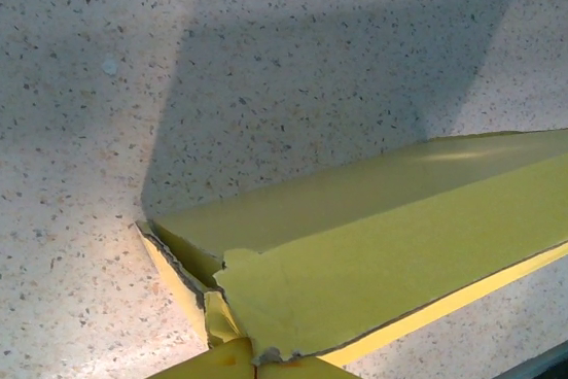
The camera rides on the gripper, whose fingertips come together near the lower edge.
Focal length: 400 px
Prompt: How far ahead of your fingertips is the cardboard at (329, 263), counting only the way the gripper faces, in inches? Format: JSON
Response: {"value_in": 0.9}

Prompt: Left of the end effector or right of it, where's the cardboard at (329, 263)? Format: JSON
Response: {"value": "right"}

